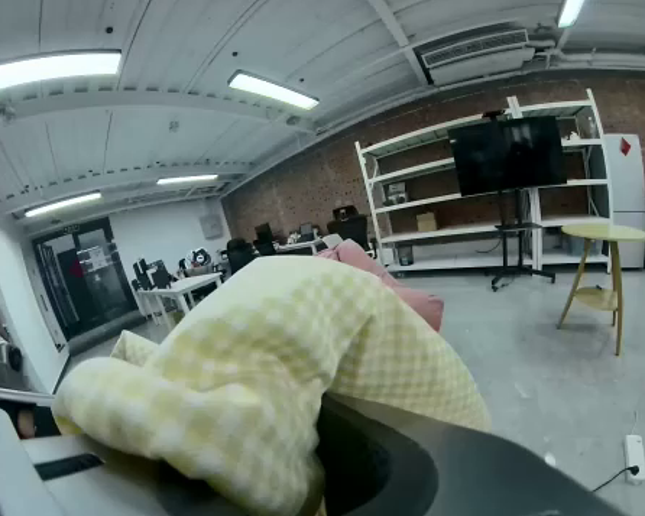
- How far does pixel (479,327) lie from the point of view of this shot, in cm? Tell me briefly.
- The range from the camera to pixel (479,327) is 153.2 cm.
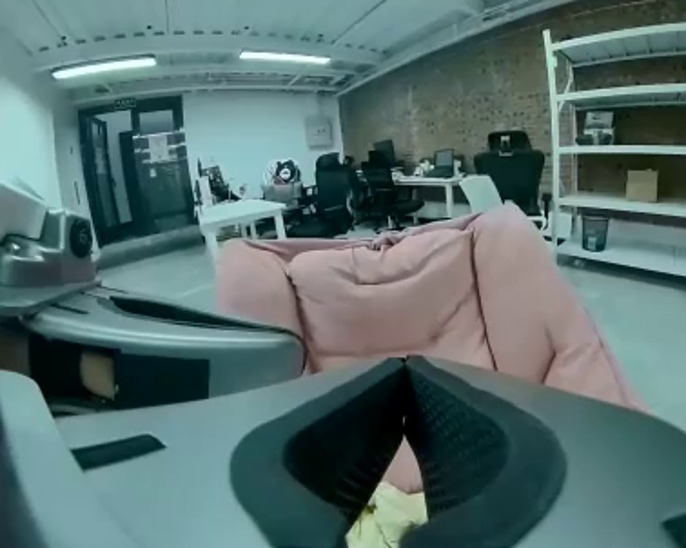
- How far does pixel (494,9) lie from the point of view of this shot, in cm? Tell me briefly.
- The range from the camera to pixel (494,9) is 183.1 cm.
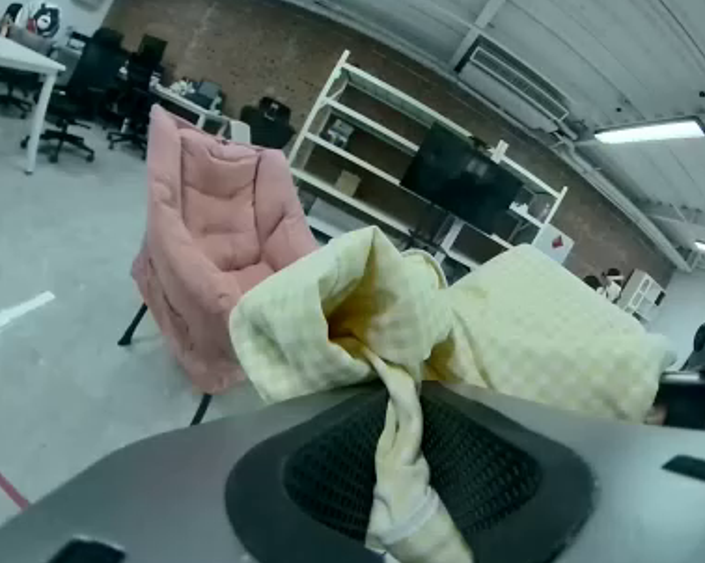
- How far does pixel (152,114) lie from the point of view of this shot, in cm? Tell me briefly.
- The range from the camera to pixel (152,114) is 69.9 cm.
